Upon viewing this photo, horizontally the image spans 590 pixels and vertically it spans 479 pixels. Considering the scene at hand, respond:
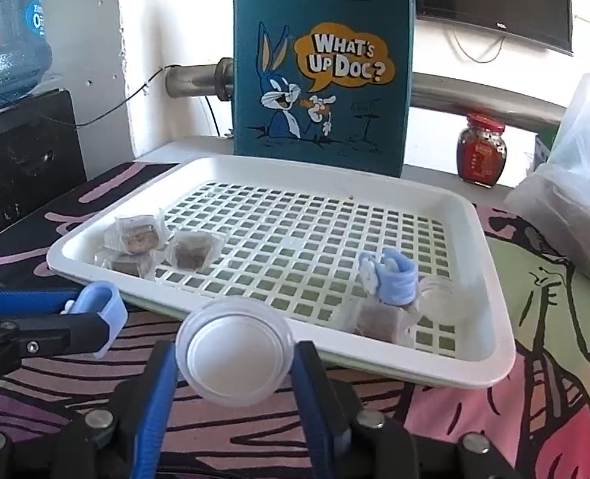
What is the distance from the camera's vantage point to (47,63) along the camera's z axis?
423mm

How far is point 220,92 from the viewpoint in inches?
23.32

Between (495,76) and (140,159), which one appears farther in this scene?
(495,76)

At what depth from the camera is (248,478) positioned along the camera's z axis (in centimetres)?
13.9

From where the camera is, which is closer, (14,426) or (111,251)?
(14,426)

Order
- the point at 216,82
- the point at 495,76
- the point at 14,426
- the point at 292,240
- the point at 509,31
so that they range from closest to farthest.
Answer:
the point at 14,426 < the point at 292,240 < the point at 216,82 < the point at 509,31 < the point at 495,76

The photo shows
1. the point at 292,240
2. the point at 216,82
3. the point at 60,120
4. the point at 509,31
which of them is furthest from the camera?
the point at 509,31

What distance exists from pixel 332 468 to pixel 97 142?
0.643 meters

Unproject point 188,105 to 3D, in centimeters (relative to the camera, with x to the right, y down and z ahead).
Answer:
(-21.1, -27.9, 69.2)

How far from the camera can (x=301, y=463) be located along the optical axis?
0.147m

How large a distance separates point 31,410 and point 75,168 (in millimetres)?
492

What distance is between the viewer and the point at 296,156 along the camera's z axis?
530 millimetres

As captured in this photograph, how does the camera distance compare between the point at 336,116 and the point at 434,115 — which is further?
the point at 434,115

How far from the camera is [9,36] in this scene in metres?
0.336

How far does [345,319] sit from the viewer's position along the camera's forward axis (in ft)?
0.724

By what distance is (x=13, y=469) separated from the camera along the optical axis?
4.9cm

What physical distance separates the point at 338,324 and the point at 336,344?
4.8cm

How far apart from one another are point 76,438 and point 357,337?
13.7cm

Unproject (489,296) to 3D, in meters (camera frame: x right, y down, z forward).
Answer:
(0.126, 0.034, 0.208)

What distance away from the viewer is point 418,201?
1.196 feet

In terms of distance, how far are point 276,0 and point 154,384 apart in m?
0.519

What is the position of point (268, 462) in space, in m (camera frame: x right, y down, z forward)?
(-0.009, 0.103, 0.147)
